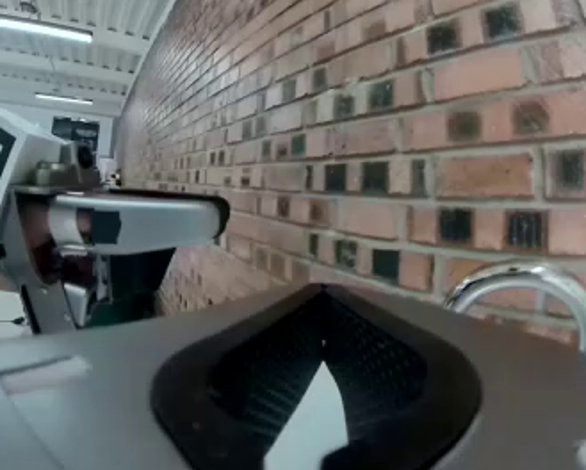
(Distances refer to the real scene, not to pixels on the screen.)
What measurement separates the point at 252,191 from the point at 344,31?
1.356 ft

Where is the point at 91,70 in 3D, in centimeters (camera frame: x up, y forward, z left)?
(248.8, 345.0, 351.6)

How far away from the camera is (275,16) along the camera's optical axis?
0.513 meters

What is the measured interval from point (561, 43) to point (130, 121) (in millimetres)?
3864

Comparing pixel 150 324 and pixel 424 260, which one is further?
pixel 424 260

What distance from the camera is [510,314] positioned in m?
0.252

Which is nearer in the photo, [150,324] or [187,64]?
[150,324]

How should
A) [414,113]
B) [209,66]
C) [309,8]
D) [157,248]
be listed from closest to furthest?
[157,248]
[414,113]
[309,8]
[209,66]

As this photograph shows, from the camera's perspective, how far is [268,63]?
1.800ft

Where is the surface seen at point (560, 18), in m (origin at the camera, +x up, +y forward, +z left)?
(0.204, 0.137, -0.280)

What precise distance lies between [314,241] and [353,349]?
0.390 m

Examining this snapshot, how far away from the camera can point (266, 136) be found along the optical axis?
57.6 centimetres

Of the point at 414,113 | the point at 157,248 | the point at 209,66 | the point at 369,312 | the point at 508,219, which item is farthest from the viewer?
the point at 209,66

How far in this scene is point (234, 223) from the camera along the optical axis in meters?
0.732

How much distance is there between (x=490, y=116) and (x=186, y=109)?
1168mm

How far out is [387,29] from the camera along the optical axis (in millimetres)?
302

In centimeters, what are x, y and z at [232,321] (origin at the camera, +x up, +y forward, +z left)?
(-2.8, 8.8, 1.9)

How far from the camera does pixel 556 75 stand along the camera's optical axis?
163 millimetres

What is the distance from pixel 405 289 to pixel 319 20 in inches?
19.58

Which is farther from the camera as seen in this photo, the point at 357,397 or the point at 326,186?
the point at 326,186

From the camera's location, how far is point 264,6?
54.7 cm

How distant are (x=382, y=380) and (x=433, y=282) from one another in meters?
0.280

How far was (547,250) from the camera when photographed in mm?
212
